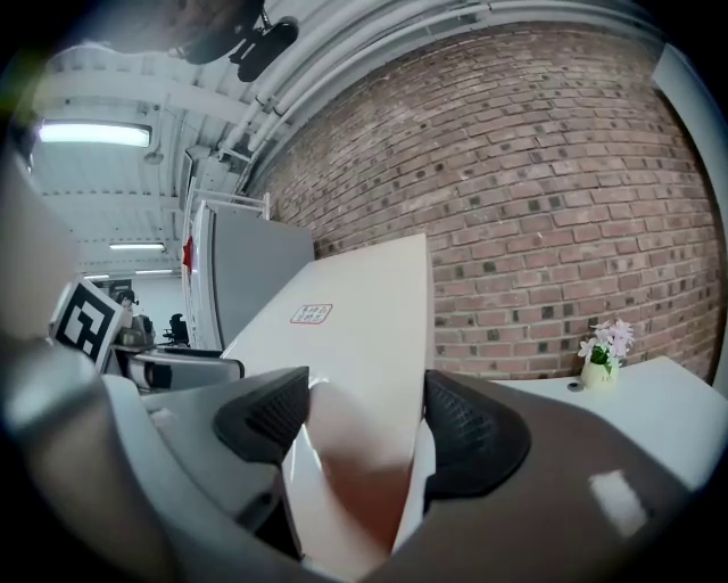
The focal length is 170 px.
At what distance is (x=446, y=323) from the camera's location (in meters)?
0.590

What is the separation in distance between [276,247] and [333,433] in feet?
2.539

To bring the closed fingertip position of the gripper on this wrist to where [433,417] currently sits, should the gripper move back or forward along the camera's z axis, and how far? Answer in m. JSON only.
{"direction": "back", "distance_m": 0.034}

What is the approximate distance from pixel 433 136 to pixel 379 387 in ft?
2.819

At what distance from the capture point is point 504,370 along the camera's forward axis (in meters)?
0.469

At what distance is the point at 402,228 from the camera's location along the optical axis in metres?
0.666

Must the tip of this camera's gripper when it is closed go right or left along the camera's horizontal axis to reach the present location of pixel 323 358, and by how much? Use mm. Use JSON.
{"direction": "left", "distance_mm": 22}

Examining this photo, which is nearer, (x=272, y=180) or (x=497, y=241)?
(x=497, y=241)

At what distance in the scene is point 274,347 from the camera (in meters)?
0.126

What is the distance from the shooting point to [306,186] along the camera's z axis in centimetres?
101.0

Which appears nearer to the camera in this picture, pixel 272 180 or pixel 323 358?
pixel 323 358

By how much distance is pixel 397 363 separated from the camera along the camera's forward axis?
94 mm

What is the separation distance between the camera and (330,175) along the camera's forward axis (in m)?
0.880

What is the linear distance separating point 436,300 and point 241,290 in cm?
72.7

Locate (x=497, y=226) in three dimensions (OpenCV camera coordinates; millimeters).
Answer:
(434, -199, 468)

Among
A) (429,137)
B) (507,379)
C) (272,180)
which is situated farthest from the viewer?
(272,180)

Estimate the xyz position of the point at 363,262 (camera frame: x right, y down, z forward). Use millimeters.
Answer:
(-3, -22, 159)

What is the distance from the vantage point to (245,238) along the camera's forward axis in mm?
580

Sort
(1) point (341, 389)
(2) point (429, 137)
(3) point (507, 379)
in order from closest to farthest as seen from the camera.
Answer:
(1) point (341, 389)
(3) point (507, 379)
(2) point (429, 137)

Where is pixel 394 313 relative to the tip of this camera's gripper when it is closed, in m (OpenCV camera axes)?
(0.026, -0.035, 0.006)

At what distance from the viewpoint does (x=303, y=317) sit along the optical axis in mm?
136

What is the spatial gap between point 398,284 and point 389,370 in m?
0.062

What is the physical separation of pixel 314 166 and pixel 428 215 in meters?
0.846

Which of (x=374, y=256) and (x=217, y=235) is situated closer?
(x=374, y=256)

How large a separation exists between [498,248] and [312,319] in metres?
0.605

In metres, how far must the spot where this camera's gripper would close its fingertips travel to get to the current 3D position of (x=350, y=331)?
0.023

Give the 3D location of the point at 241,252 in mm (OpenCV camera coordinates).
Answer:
(-478, -131, 567)
